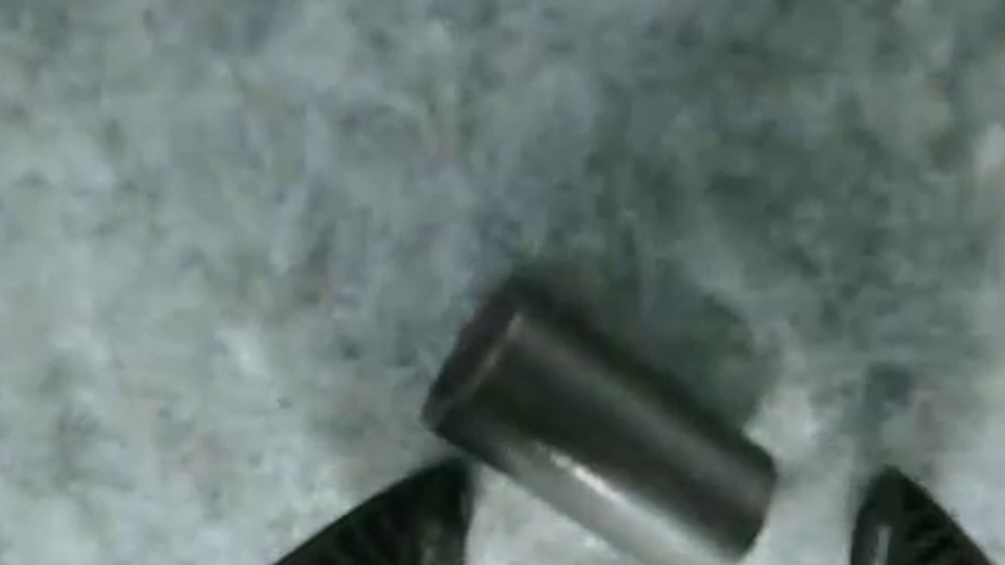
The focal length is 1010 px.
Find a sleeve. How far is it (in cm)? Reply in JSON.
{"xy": [606, 430], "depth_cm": 10.2}
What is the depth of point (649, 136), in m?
0.101
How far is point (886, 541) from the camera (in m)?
0.110
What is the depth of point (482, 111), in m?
0.099
